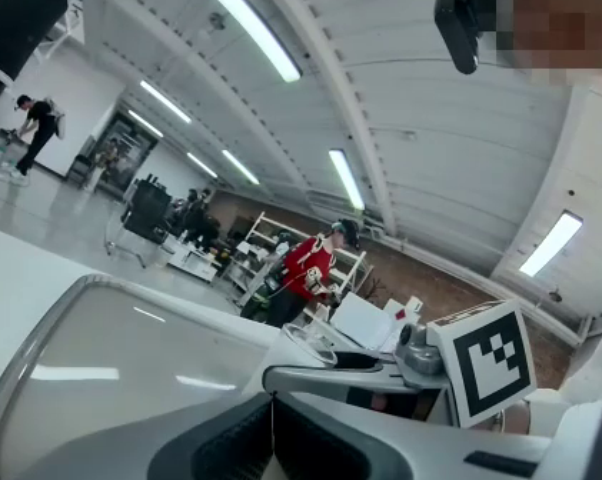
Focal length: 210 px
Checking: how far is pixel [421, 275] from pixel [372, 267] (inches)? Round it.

36 inches

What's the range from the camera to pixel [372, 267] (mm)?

4182 millimetres

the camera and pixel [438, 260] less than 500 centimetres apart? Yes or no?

yes

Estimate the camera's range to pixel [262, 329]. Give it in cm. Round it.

42 centimetres

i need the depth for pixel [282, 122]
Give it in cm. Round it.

343 centimetres

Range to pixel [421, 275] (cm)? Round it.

371 centimetres

